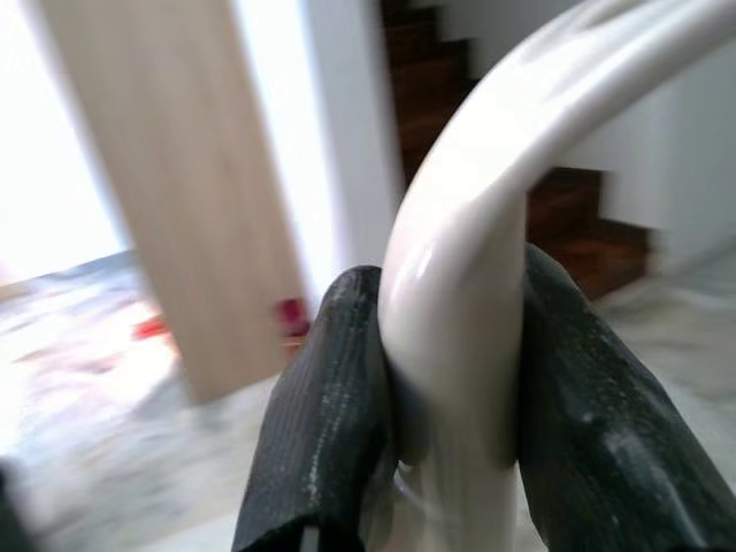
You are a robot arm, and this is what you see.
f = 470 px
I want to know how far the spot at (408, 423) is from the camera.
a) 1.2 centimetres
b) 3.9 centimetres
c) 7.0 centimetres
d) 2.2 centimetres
c) 7.0 centimetres
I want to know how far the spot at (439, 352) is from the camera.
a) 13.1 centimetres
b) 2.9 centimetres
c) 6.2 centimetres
c) 6.2 centimetres
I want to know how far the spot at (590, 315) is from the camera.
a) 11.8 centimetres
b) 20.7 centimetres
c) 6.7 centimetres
c) 6.7 centimetres
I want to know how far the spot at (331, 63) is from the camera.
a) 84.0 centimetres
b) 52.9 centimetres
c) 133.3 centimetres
a) 84.0 centimetres
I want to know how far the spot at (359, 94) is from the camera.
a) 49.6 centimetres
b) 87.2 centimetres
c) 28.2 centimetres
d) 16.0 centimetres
b) 87.2 centimetres
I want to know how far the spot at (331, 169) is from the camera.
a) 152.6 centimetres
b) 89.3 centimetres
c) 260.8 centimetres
b) 89.3 centimetres
